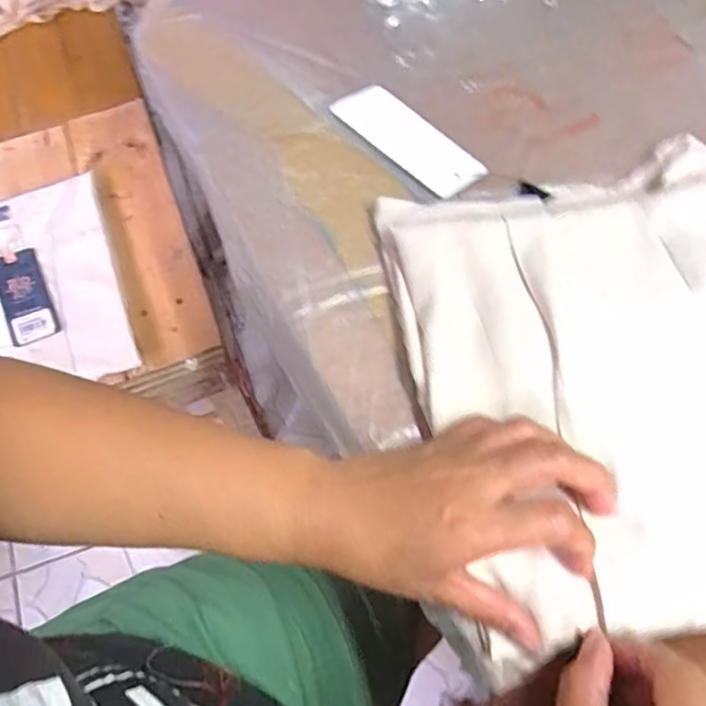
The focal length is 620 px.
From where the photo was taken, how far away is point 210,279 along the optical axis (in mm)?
1158

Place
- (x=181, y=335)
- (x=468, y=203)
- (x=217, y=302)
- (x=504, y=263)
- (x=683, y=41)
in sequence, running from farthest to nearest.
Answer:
(x=217, y=302) → (x=181, y=335) → (x=683, y=41) → (x=468, y=203) → (x=504, y=263)

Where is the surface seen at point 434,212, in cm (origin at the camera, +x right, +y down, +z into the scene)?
(5.1, -8.9, 39.4)

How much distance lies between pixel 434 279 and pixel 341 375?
0.078m

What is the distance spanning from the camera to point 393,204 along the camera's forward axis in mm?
406

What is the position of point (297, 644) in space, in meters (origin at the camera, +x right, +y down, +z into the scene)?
(-0.037, 0.194, 0.417)

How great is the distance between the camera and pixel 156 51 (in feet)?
1.668

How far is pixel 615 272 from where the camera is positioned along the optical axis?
35.3 centimetres

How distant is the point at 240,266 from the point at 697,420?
28.3cm

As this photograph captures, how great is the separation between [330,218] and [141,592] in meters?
0.291

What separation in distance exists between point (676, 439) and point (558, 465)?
0.259 ft

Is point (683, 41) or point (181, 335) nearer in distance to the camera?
point (683, 41)

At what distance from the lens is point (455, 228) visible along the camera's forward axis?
37.8cm

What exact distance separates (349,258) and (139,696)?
0.869 ft

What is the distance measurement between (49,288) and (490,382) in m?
0.493

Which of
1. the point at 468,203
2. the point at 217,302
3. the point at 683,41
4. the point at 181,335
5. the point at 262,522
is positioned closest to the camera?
the point at 262,522

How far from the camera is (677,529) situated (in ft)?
0.989

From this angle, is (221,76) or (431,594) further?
(221,76)

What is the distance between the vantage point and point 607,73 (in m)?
0.474

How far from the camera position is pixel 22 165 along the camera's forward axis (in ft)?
2.417

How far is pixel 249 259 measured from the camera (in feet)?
1.357

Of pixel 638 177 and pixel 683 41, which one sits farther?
pixel 683 41

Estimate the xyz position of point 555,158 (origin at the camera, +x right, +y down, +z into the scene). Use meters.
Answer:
(0.146, -0.140, 0.451)
